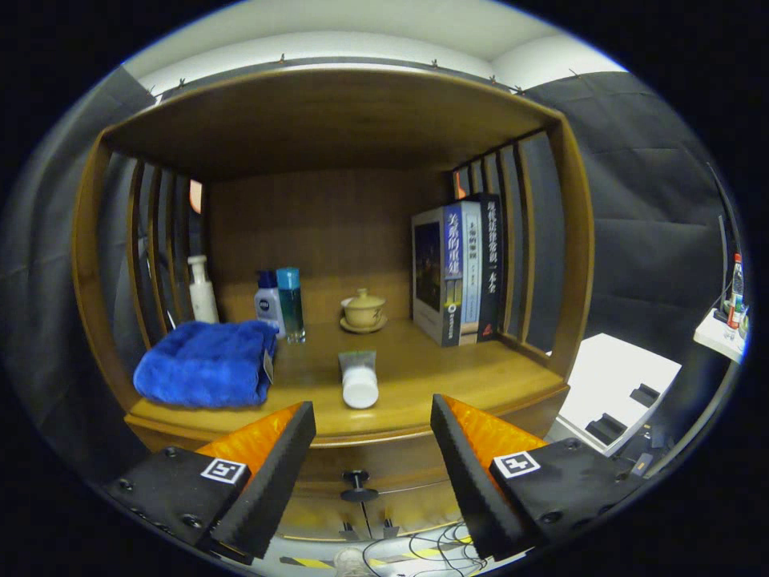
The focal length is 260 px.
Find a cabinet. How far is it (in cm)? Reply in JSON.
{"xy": [332, 120], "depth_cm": 26.4}
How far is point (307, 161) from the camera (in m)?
0.421
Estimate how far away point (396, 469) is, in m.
0.219
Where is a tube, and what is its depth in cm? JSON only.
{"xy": [360, 379], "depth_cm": 25.4}
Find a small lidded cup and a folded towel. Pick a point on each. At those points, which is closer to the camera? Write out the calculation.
Small lidded cup: at (364, 308), depth ≈ 45.2 cm
Folded towel: at (203, 364), depth ≈ 24.4 cm
Comparison: 24.4 < 45.2
Closer: folded towel
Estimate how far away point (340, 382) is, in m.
0.305
